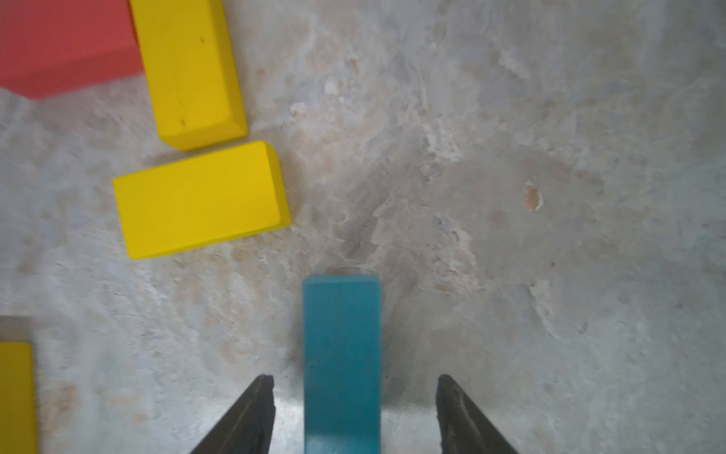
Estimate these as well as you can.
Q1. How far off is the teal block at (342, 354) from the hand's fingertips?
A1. approximately 0.5 inches

